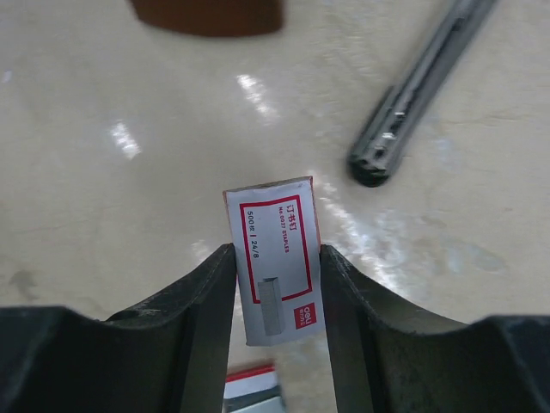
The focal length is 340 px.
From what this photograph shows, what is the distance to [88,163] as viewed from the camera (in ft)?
0.708

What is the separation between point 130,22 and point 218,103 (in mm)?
76

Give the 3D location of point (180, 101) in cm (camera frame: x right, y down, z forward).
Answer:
(-6.4, -7.0, 21.5)

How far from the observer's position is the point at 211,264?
0.116m

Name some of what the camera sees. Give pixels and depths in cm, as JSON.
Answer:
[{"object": "red-and-white box", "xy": [273, 271], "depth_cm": 14.6}]

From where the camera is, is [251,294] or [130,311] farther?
[251,294]

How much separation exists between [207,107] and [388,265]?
156 millimetres

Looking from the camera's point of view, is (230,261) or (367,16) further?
(367,16)

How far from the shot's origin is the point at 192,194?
0.218 metres

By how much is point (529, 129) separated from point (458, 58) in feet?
0.249

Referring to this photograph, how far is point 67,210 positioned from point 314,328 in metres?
0.175

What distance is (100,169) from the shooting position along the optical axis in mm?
216

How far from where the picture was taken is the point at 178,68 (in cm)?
21.4

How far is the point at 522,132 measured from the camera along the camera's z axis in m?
0.219

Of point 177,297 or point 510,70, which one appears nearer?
point 177,297

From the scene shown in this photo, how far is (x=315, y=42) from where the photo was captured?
21.4 centimetres

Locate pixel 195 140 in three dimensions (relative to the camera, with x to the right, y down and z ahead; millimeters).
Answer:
(-55, -45, 216)

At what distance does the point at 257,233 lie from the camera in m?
0.144
